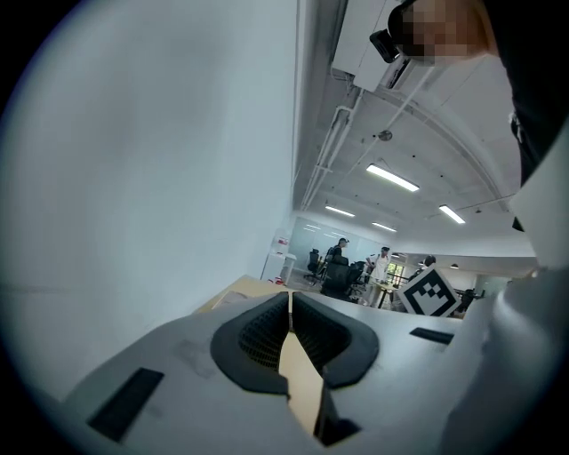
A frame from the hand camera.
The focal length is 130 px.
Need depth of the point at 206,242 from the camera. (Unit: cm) 42.3
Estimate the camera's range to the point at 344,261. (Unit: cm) 257.7
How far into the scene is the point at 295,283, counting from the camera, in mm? 3682
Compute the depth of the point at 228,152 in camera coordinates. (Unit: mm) 383
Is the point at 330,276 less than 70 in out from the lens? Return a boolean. False
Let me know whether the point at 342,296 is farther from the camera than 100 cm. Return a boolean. True
